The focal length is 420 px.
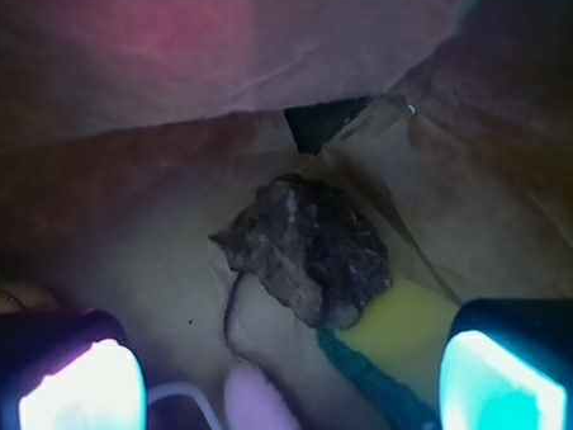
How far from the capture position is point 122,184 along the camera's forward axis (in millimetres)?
115

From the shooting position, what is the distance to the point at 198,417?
101mm

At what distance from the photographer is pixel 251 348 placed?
11.3cm

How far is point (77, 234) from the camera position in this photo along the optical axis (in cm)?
11.2

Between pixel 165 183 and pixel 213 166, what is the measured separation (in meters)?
0.015

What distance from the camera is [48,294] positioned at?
0.109m

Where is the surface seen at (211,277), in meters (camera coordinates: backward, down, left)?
(-0.120, 0.018, 0.022)

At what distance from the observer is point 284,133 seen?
0.129 meters

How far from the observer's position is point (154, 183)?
0.392 ft

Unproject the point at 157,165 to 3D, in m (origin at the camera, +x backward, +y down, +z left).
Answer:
(-0.118, -0.014, 0.037)

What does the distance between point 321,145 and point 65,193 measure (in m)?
0.073

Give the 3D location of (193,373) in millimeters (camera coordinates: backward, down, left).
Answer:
(-112, 42, 25)

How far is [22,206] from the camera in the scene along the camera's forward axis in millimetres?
102

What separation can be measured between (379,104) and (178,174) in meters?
0.061

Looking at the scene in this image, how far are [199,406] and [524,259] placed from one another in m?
0.090

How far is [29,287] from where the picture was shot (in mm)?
106
